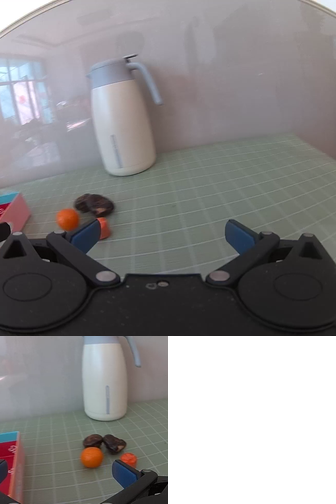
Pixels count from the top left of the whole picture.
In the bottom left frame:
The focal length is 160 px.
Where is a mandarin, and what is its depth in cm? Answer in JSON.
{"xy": [91, 457], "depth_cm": 25.9}
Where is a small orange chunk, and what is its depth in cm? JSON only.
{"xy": [129, 458], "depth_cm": 24.6}
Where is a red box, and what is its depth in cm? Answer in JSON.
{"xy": [17, 446], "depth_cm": 26.2}
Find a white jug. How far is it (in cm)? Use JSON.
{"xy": [105, 381], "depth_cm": 37.9}
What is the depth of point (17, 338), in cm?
43.9
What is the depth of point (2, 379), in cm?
48.8
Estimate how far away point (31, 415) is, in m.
0.542
